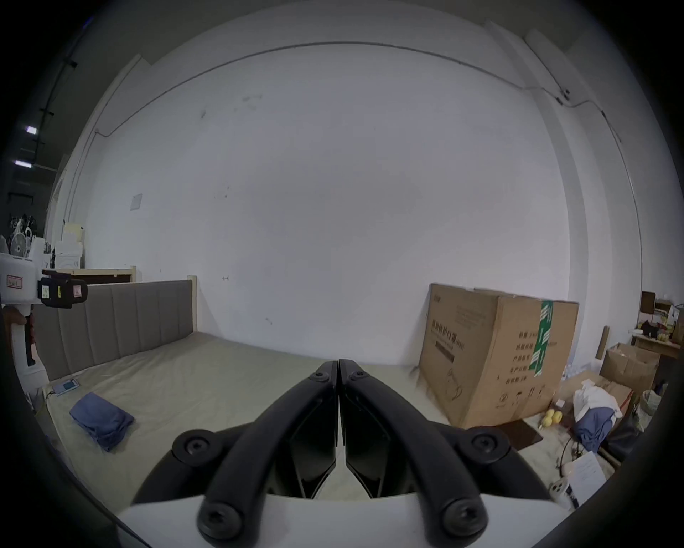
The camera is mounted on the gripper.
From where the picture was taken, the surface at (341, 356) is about 112.6 cm away.
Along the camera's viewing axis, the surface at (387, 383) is 86.9 cm out.
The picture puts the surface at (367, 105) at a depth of 108.1 cm.
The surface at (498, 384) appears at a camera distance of 47.5 cm.
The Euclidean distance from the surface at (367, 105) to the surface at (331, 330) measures 151.5 cm.
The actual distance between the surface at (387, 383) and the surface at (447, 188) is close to 115.4 cm.
